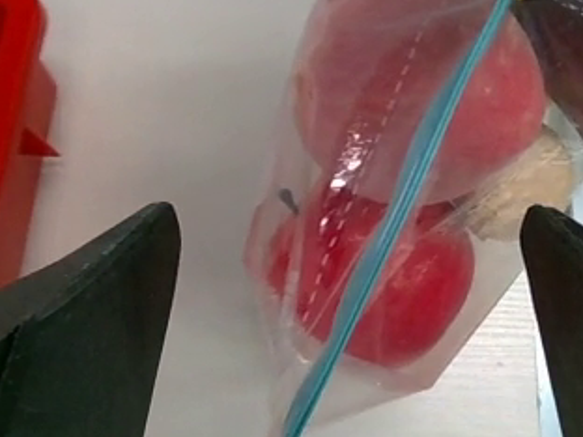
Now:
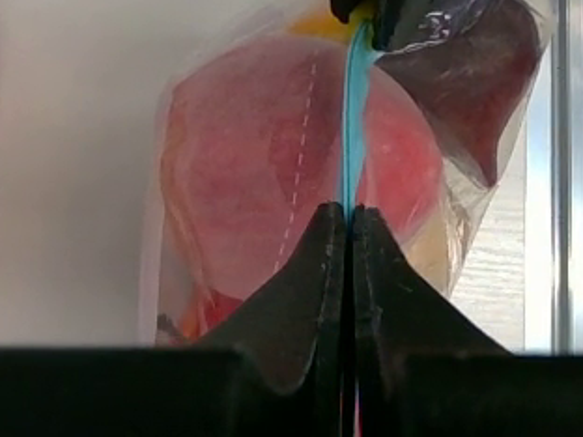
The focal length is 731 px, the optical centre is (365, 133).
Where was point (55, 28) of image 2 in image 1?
[120, 76]
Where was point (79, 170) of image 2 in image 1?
[144, 192]
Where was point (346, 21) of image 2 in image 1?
moved
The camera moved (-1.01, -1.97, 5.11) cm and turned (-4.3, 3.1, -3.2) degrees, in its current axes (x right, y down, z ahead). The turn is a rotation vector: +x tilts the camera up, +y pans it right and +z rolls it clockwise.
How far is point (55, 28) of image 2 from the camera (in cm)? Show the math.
Match in image 1: (120, 76)
Lens distortion: small
Corrected for the turn = (120, 76) rotated by (4.3, -3.1, 3.2) degrees = (78, 4)
Shift in y = 4 - 28 = -24 px
Pixels from centre = 4 - 133 = -129 px
Depth = (focal length × move down - pixels from centre × move ahead) / shift = (731 × (-1.97) - (-129) × 5.11) / (-24) = (-1440.07 - (-659.19)) / (-24) = -780.88 / (-24) = 32.5 cm
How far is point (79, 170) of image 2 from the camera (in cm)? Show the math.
Match in image 1: (144, 192)
Lens distortion: small
Corrected for the turn = (144, 192) rotated by (4.3, -3.1, 3.2) degrees = (99, 124)
Shift in y = 124 - 170 = -46 px
Pixels from centre = 124 - 133 = -9 px
Depth = (focal length × move down - pixels from centre × move ahead) / shift = (731 × (-1.97) - (-9) × 5.11) / (-46) = (-1440.07 - (-45.99)) / (-46) = -1394.08 / (-46) = 30.3 cm
